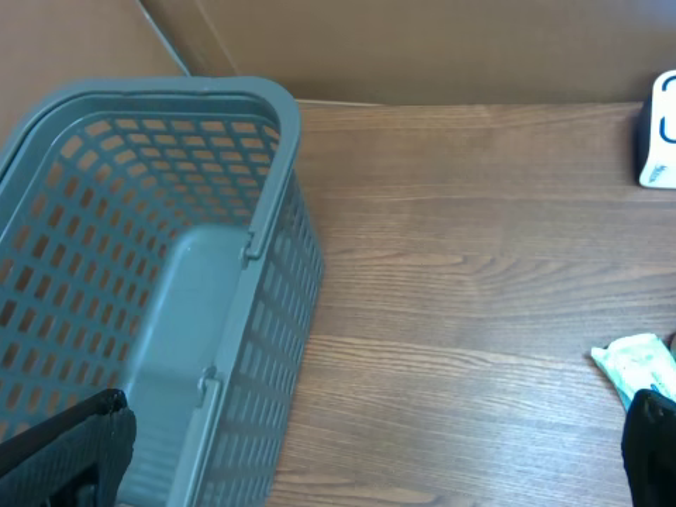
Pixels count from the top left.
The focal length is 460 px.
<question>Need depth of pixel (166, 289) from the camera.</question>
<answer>Approximately 664 mm.</answer>
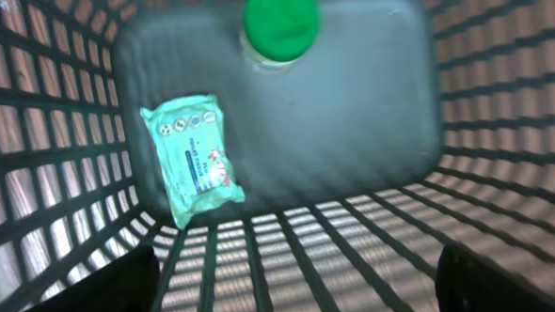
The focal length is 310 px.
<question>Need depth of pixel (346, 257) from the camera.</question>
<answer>Approximately 230 mm.</answer>
